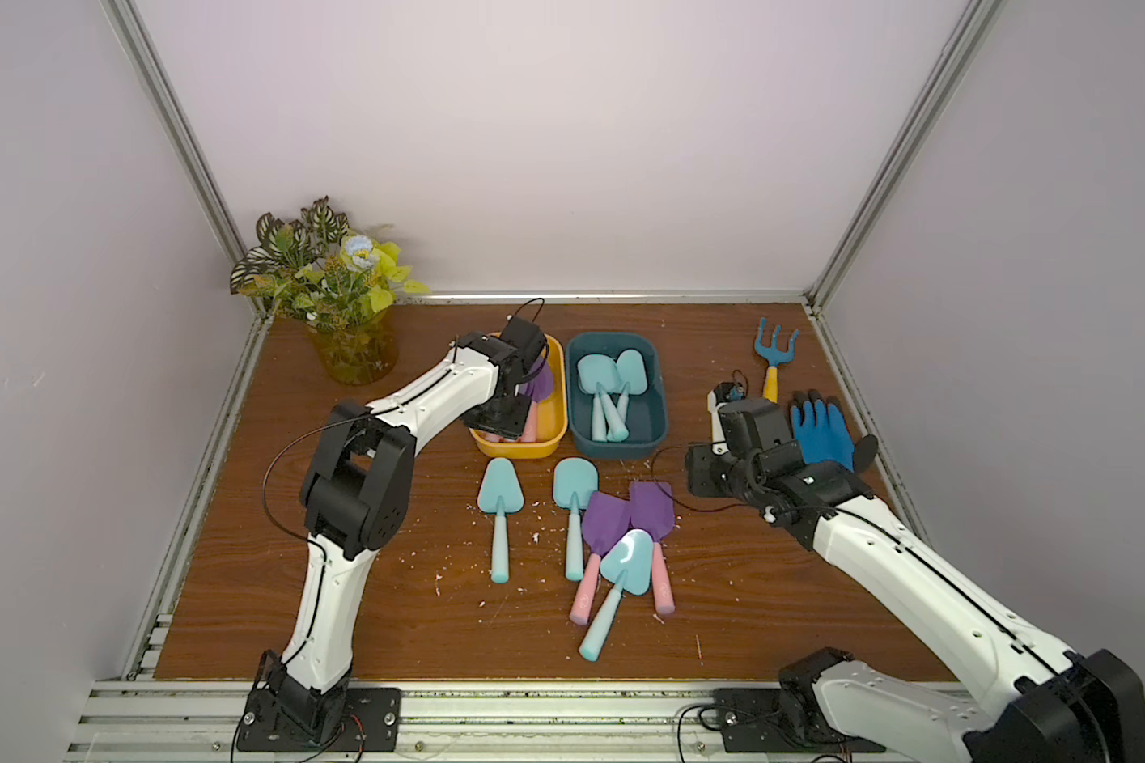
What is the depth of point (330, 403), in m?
0.569
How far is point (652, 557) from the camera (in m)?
0.868
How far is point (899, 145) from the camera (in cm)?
96.7
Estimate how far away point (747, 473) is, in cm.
65.6
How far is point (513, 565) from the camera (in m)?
0.871
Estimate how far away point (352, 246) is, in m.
0.953
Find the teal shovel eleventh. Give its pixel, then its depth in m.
(630, 364), 1.089 m
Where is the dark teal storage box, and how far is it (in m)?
(649, 420), 1.027 m
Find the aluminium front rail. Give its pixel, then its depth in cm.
(481, 723), 76.5 cm
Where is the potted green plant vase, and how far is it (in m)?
(345, 286), 0.990 m
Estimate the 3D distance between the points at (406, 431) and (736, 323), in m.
0.854
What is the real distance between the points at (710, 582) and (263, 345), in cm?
92.3
